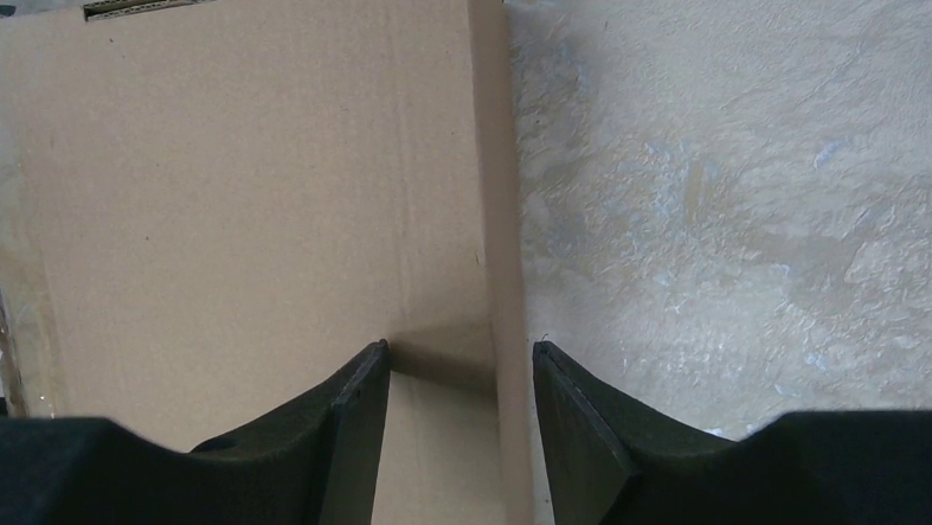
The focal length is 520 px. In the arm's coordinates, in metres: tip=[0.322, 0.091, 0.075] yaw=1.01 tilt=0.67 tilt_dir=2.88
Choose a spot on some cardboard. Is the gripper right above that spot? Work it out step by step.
Cardboard: at (238, 196)
Where the gripper would land: (462, 338)
Gap right in the image: about -0.067 m
Gap up in the image: about 0.039 m
Image right, in the arm's axes = (cos(yaw), sin(yaw)) = (cos(1.01), sin(1.01)) = (0.532, 0.847)
Image up, in the arm's axes = (-sin(yaw), cos(yaw)) = (-0.847, 0.532)
Move = gap right * image right + gap up * image up = -0.067 * (0.532, 0.847) + 0.039 * (-0.847, 0.532) = (-0.069, -0.036) m
Goal = tip + move = (0.322, 0.091) + (-0.069, -0.036) = (0.253, 0.055) m
Distance to move = sqrt((-0.069)^2 + (-0.036)^2) = 0.078 m
Lined up (within 0.02 m)? 0.078 >= 0.02, so no
